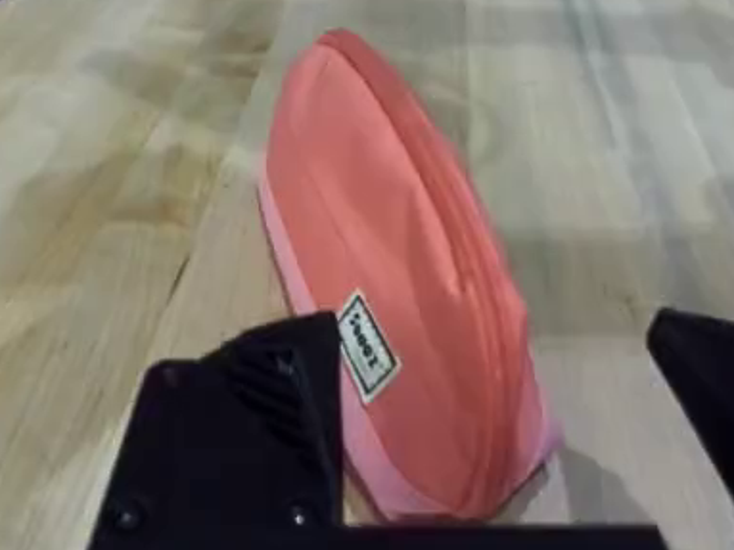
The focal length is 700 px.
How far is the surface at x=368, y=10 from where the picture was taken, in m?
Answer:
about 0.533 metres
Looking at this photo, what's the depth of the surface at x=163, y=290, in m?
Answer:
about 0.309 metres
What's the distance to the surface at x=489, y=441 from the camera position, in m?
Answer:
about 0.215 metres
